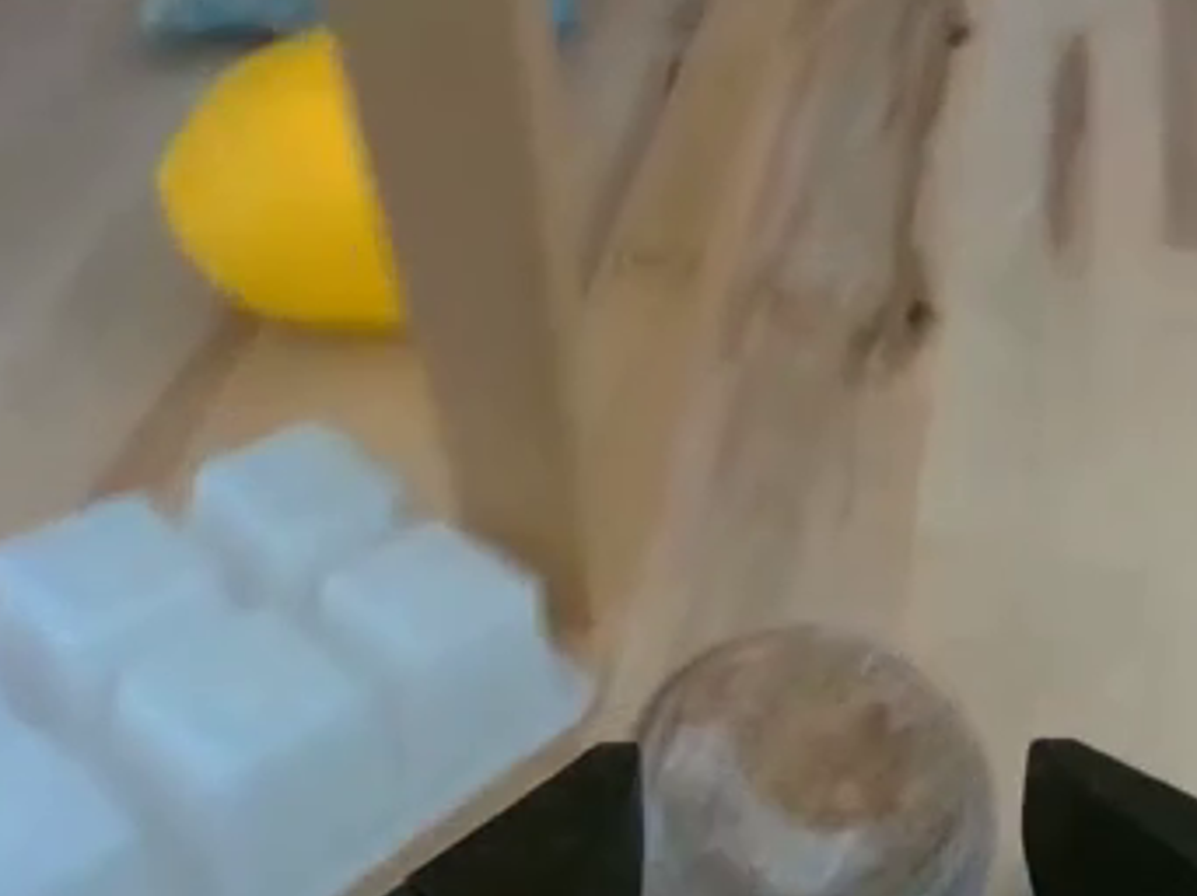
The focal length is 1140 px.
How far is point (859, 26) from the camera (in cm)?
28.7
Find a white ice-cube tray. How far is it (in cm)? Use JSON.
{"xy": [29, 817], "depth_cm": 11.8}
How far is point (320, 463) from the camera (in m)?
0.166
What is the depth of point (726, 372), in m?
0.211
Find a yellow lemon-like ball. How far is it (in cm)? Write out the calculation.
Location: (260, 176)
Opposite edges: (235, 67), (301, 321)
Size in the image = √((301 − 235)² + (321 − 67)²) = 262 px
True size ≈ 4.3 cm
Depth = focal length × true size ÷ size in the image = 1140 × 4.3 ÷ 262 = 18.7 cm
